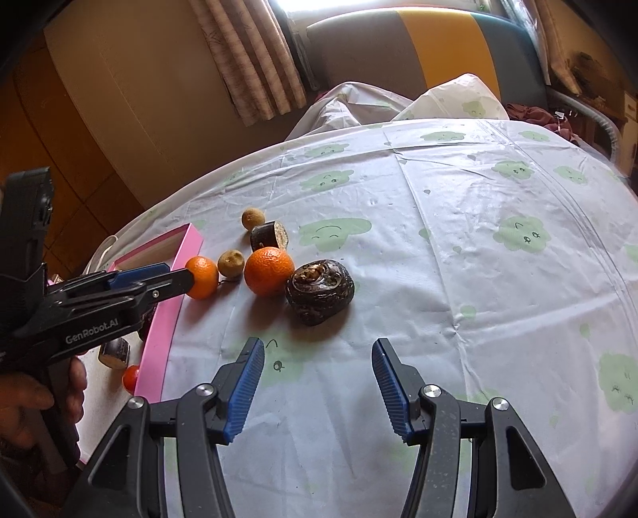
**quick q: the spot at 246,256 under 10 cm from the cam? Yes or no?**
no

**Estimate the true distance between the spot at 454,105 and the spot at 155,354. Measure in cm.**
approximately 67.3 cm

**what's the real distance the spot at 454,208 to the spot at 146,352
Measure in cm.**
approximately 29.5 cm

